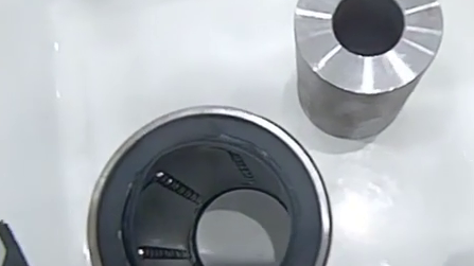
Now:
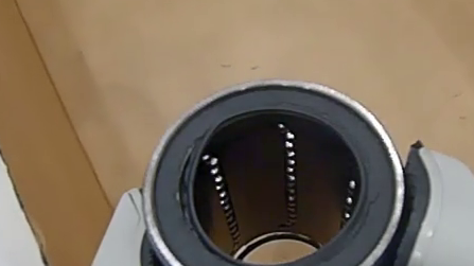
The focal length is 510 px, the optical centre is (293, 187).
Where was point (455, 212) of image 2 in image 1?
moved
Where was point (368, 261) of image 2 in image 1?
moved
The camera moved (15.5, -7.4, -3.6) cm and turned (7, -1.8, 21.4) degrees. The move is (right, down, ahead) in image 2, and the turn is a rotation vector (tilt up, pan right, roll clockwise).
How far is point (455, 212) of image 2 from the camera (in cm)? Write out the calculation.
Match in image 1: it moved, so can't triangulate
Depth by eye: about 10.1 cm
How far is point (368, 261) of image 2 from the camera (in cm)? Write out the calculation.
Match in image 1: it moved, so can't triangulate
Depth by eye: about 9.7 cm
